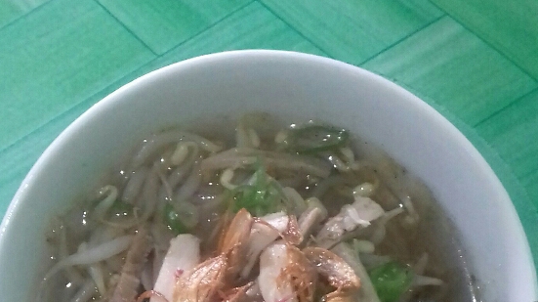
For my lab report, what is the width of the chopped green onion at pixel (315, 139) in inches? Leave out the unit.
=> 0.3
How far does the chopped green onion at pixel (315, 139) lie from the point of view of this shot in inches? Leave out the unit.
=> 13.4
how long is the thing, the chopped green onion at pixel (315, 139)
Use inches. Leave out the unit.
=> 0.8
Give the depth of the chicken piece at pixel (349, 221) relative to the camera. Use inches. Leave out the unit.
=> 13.1
